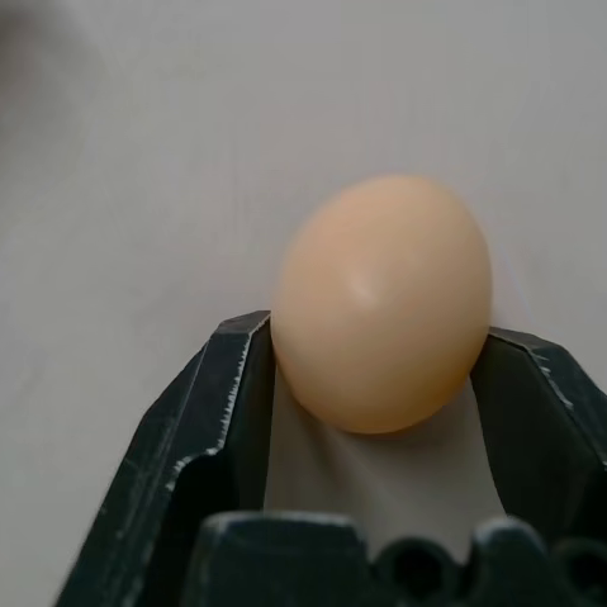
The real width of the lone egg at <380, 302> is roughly 3.8 centimeters.
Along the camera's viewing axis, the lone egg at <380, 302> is 7.8 centimeters out.
